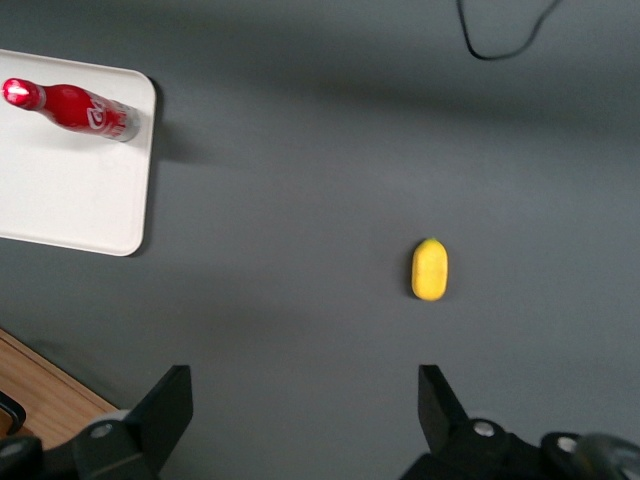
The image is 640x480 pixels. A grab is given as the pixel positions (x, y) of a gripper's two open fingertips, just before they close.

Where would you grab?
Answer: [[403, 265], [450, 270]]

